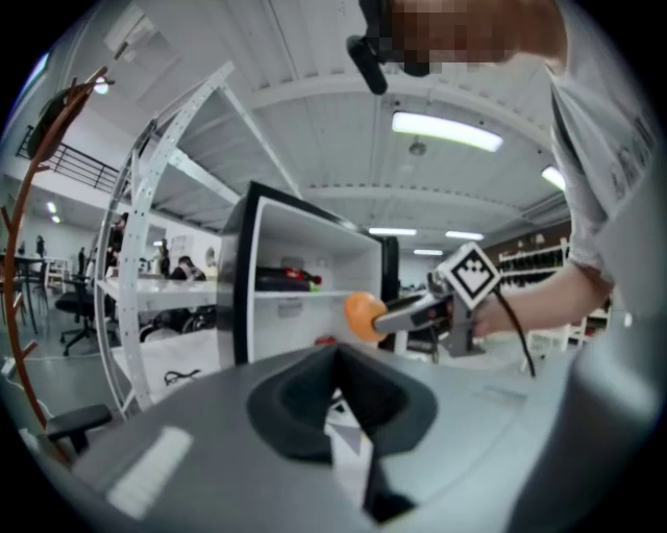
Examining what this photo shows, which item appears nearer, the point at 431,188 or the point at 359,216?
the point at 431,188

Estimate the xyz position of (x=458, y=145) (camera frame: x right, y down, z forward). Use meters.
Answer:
(1.587, -1.580, 1.428)

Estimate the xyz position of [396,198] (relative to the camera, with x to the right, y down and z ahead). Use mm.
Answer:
(1148, -1291, 2736)

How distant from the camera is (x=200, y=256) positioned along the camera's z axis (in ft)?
9.775

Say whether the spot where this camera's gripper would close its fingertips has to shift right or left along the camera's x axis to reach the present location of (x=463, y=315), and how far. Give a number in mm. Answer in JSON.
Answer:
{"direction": "right", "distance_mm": 158}

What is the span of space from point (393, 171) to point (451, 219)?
250.0cm

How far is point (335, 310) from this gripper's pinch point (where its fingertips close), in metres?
0.486

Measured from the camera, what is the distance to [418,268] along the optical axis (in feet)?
18.855

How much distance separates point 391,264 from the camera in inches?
18.56

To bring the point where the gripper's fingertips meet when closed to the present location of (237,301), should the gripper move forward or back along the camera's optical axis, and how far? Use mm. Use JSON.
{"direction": "forward", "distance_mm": 87}

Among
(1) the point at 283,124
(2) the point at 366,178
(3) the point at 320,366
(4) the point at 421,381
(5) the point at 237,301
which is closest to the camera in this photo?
(4) the point at 421,381

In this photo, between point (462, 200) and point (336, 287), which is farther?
point (462, 200)

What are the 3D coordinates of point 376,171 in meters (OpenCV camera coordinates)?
(0.655, -1.530, 2.259)

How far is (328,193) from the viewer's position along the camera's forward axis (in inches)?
109.16

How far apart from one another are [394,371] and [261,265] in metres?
0.423

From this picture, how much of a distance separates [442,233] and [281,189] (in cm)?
491.8

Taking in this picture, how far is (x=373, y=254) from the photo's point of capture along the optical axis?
486mm

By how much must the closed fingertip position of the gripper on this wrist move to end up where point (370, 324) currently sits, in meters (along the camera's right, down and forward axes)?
(0.044, 0.034, 0.115)

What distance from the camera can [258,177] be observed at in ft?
3.365

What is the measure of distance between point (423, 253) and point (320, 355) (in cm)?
649.8

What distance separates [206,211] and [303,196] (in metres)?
2.376

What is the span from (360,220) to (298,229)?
13.353 ft

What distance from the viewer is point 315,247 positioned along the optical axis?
52.1 cm

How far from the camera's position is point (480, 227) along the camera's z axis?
369.1cm

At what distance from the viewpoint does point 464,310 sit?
6.59 inches

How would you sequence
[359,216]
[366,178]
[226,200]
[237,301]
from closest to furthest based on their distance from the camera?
1. [237,301]
2. [226,200]
3. [366,178]
4. [359,216]

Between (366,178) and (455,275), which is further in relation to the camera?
(366,178)
